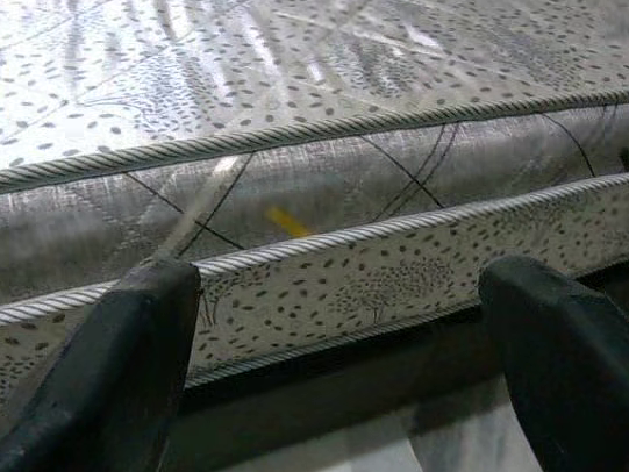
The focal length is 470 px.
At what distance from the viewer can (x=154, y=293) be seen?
7.5 centimetres

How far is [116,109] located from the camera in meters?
0.294

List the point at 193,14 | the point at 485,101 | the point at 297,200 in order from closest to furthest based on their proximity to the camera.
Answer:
1. the point at 297,200
2. the point at 485,101
3. the point at 193,14

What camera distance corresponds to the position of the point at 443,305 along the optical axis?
0.429 meters

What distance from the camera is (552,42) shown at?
16.76 inches

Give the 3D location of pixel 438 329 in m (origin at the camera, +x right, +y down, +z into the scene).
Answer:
(0.118, 0.089, 0.453)

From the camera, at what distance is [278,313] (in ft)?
1.132

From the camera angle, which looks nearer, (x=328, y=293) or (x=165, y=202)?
(x=165, y=202)

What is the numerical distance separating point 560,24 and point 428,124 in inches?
9.50

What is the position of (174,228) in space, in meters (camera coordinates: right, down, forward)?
(-0.080, -0.004, 0.271)

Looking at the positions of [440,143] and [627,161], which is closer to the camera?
[440,143]

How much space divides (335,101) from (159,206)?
5.40 inches

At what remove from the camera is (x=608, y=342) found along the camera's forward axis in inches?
2.57

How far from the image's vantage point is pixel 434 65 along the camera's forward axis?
372 mm

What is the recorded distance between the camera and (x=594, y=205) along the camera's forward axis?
397 millimetres

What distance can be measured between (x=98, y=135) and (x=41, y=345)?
0.131 m

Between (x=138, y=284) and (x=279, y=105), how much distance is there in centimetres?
25.5

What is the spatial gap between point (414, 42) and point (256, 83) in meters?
0.151

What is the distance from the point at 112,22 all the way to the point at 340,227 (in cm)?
25.3

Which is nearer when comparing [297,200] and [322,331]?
[297,200]

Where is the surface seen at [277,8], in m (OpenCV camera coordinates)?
(-0.033, -0.202, 0.425)

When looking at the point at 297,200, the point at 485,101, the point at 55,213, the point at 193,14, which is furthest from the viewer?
the point at 193,14

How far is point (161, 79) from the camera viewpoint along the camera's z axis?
0.324m
